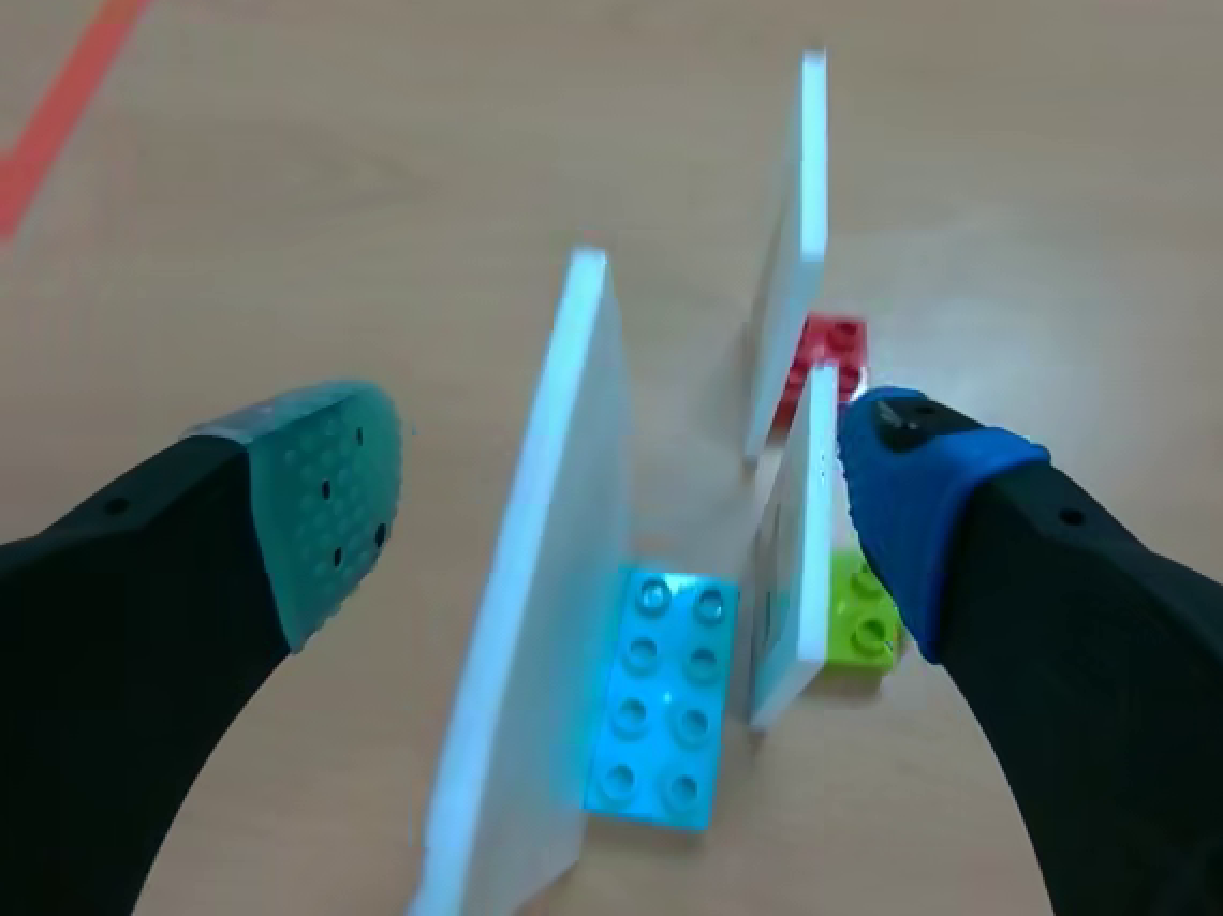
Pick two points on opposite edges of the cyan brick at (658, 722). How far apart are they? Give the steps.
Actual size ≈ 6.6 cm
Endpoints: (646, 821), (677, 574)
Apparent size = √((677 - 646)² + (821 - 574)²) = 249 px
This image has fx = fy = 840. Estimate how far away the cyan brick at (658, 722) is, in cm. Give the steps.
Depth = focal length · actual size / apparent size = 840 · 6.6 / 249 = 22.3 cm
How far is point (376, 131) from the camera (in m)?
0.352
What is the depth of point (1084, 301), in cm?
32.3
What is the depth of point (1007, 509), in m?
0.095
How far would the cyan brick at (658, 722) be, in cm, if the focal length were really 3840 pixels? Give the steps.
Depth = focal length · actual size / apparent size = 3840 · 6.6 / 249 = 101.8 cm
